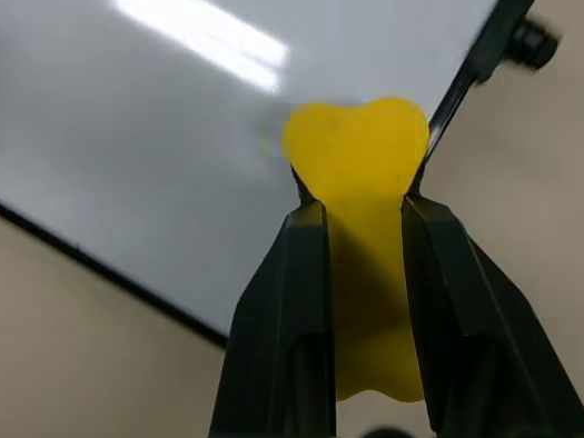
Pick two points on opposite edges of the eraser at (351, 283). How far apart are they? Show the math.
Real span ≈ 6.2 cm
Edges: (349, 397), (356, 107)
Span in pixels = √((356 - 349)² + (397 - 107)²) = 290 px
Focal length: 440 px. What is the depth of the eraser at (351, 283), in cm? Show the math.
Distance = focal length × real span / span in pixels = 440 × 6.2 / 290 = 9.4 cm
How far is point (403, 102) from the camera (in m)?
0.101
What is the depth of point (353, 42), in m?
0.132
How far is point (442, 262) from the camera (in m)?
0.070
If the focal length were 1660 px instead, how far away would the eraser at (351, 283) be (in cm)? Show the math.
Distance = focal length × real span / span in pixels = 1660 × 6.2 / 290 = 35.5 cm
